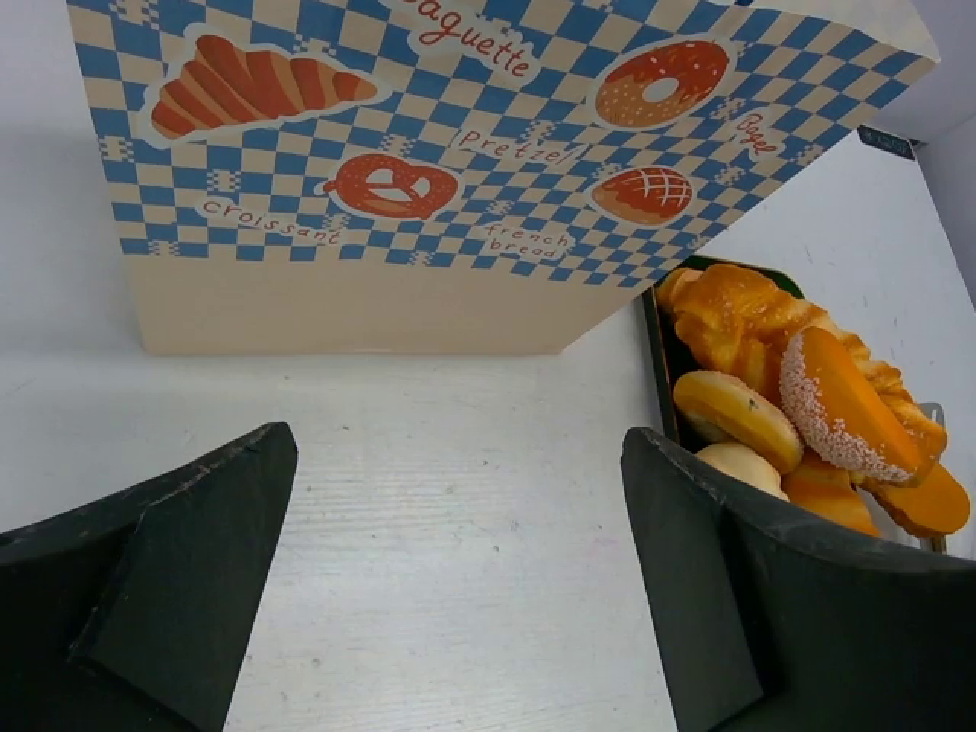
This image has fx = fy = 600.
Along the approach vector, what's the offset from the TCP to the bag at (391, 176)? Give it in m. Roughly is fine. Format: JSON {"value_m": 0.13}
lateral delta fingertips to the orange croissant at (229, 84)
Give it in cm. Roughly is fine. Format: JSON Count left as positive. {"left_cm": 7}
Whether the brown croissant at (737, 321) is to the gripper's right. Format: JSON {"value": true}
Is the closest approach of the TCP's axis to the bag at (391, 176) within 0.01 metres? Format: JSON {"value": false}
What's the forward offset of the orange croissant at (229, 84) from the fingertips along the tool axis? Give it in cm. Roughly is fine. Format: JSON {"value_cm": 10}
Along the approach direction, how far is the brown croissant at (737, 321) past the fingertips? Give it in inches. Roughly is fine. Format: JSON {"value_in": 9}
